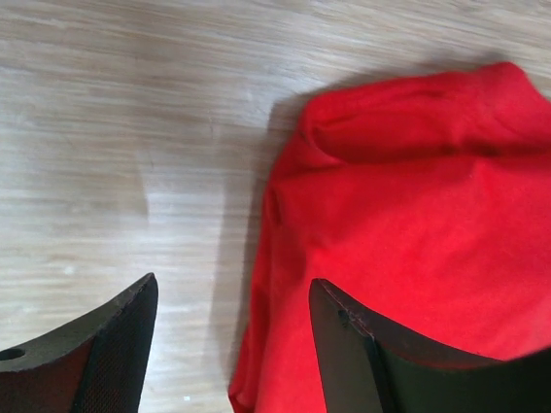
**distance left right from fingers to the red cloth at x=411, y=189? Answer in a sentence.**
Relative to the jaws, the side-to-side position of the red cloth at x=411, y=189 is 7.5 cm to the right.

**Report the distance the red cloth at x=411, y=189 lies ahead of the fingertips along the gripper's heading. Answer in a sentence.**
The axial distance from the jaws to the red cloth at x=411, y=189 is 3.7 cm.

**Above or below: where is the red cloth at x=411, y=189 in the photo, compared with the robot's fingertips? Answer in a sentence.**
The red cloth at x=411, y=189 appears above the robot's fingertips in the photo.

